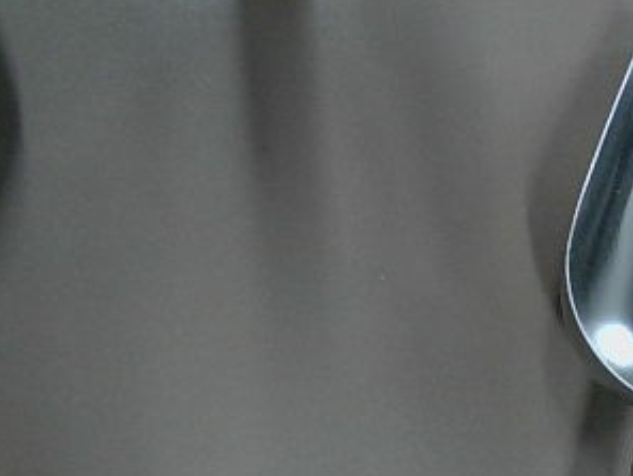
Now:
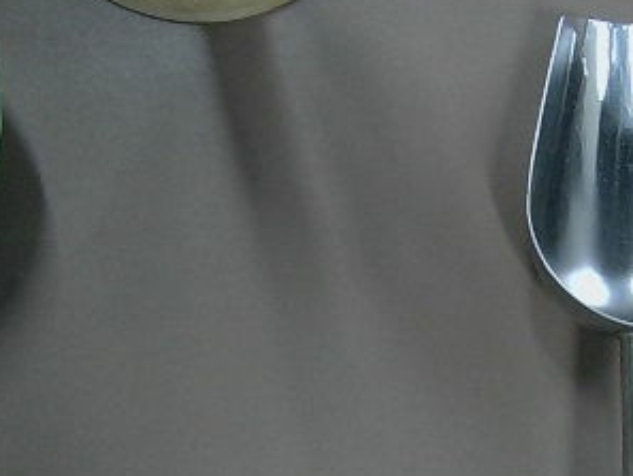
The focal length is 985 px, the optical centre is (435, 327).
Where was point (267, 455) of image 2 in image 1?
[226, 463]
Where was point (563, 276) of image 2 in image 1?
[591, 328]
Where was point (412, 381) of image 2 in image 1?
[401, 406]
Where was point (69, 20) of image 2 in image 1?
out of view
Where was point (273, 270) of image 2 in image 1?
[269, 256]
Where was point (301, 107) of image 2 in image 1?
[331, 76]
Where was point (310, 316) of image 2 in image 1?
[300, 316]
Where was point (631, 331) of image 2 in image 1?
out of view
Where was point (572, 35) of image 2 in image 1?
out of view
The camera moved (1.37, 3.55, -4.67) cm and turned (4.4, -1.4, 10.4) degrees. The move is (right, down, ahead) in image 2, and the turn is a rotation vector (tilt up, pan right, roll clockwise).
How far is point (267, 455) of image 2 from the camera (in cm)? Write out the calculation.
In image 1: (226, 463)
Lens distortion: small
Without the rotation = (226, 463) rotated by (-4.4, 1.4, -10.4) degrees = (283, 574)
Parallax in y = 574 - 455 = 119 px
Pixels from centre = 574 - 327 = 247 px
Depth = (focal length * move down - pixels from centre * move ahead) / parallax = (985 * 3.55 - 247 * (-4.67)) / 119 = (3496.75 - (-1153.49)) / 119 = 4650.24 / 119 = 39.1 cm
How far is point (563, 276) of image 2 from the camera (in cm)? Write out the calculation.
In image 1: (591, 328)
Lens distortion: small
Without the rotation = (591, 328) rotated by (-4.4, 1.4, -10.4) degrees = (620, 373)
Parallax in y = 373 - 276 = 97 px
Pixels from centre = 373 - 327 = 46 px
Depth = (focal length * move down - pixels from centre * move ahead) / parallax = (985 * 3.55 - 46 * (-4.67)) / 97 = (3496.75 - (-214.82)) / 97 = 3711.57 / 97 = 38.3 cm
